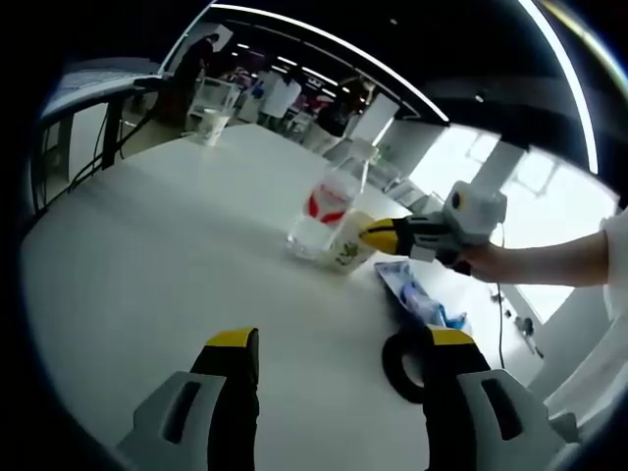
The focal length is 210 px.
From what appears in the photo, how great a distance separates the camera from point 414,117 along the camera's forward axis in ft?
15.402

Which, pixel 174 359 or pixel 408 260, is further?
pixel 408 260

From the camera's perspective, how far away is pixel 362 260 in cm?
30.3

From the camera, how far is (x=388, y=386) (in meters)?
0.187

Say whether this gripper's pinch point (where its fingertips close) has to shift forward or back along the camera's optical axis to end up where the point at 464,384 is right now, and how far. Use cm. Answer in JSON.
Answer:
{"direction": "back", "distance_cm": 7.2}

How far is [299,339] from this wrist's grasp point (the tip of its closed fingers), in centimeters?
8.2

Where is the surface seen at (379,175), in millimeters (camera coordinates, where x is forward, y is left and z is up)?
(3297, -768, 1109)

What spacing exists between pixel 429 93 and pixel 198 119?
4.374 metres

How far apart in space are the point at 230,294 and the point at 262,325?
4.3 centimetres

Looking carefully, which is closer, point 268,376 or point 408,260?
point 268,376

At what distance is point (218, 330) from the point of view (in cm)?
14.5

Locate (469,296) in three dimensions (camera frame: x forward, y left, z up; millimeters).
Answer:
(637, -508, -206)

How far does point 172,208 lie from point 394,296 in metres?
0.370

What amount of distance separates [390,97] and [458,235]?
234.82 inches

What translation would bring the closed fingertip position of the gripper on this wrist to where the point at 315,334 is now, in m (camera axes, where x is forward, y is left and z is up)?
(0.077, 0.016, -0.046)

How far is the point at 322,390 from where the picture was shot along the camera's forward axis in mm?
152

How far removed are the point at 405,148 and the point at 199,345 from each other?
5.521m

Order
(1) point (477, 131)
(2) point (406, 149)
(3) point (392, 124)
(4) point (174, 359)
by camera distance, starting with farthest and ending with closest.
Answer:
(3) point (392, 124)
(2) point (406, 149)
(1) point (477, 131)
(4) point (174, 359)

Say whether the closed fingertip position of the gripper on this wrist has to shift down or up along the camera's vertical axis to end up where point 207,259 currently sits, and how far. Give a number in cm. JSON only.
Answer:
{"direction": "up", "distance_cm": 3.1}

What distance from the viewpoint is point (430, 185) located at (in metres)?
3.643

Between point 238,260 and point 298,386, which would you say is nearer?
point 298,386

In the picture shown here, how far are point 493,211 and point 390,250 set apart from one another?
145mm

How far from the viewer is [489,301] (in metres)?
0.796

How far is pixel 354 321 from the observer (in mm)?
248

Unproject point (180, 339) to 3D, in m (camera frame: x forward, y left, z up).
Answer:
(0.117, 0.120, -0.076)

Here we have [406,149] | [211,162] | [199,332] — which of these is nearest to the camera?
[199,332]

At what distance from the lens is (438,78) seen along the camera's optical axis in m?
2.598
